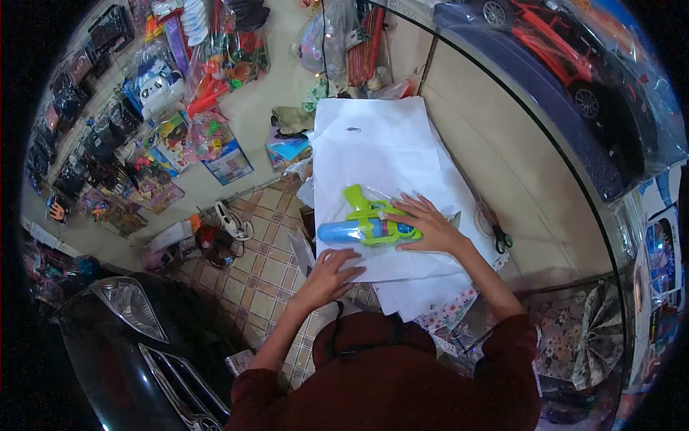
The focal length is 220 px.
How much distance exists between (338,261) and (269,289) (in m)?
1.186

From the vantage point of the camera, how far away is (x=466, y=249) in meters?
0.404

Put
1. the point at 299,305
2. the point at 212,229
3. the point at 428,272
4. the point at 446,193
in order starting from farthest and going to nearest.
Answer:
the point at 212,229
the point at 446,193
the point at 428,272
the point at 299,305

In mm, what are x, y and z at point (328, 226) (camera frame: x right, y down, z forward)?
(-67, 30, 488)

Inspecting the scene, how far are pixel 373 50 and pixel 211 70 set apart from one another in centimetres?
53.0

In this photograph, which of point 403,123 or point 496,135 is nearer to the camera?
point 496,135

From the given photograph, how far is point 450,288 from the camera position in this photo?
0.452 metres

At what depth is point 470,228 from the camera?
0.501 metres

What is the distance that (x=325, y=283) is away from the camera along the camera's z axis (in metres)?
0.384

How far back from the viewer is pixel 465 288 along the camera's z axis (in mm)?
454

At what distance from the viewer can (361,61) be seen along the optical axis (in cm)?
53.7

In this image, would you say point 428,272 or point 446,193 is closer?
point 428,272

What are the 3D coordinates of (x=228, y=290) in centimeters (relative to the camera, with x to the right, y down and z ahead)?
(-94.0, 55.6, 132.3)

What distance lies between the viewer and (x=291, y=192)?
5.224 feet

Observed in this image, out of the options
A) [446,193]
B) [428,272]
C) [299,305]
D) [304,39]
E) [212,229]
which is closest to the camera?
[299,305]

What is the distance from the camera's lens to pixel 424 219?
433 mm

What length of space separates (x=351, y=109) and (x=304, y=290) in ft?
1.568

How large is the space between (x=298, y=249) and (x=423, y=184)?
983mm

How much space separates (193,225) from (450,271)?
5.689ft

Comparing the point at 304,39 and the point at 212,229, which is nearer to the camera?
the point at 304,39

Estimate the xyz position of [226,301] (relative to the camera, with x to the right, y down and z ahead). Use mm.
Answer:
(-965, 640, 1296)

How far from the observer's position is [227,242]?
4.485ft

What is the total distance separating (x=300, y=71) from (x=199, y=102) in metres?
0.518
